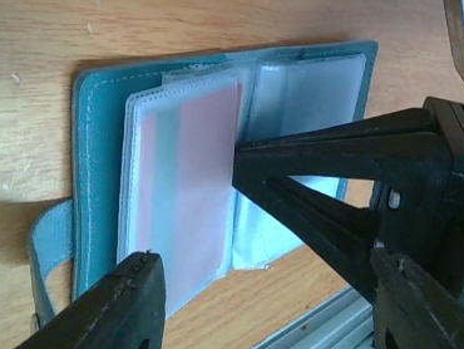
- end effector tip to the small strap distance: 82 mm.
